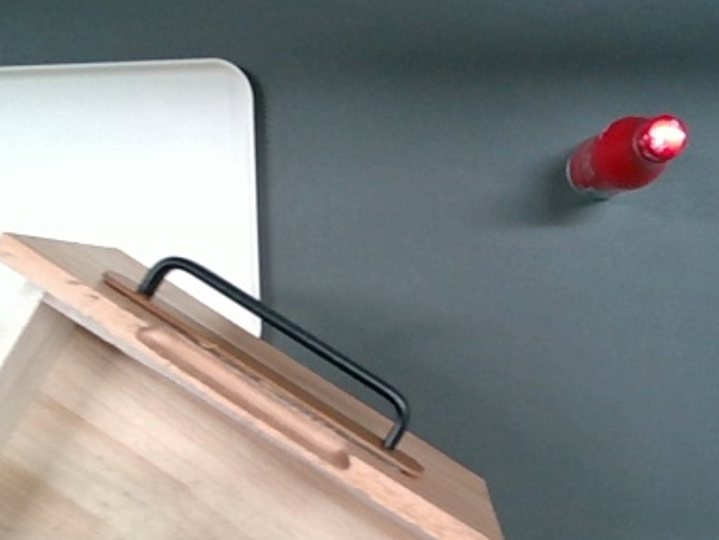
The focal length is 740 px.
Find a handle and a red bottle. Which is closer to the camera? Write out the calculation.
Handle: pixel (275, 319), depth ≈ 41.1 cm
Red bottle: pixel (633, 150), depth ≈ 49.2 cm
Depths: 41.1 < 49.2
Closer: handle
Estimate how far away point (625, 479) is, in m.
0.68
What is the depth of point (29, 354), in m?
0.44
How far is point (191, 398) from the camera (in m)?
0.48
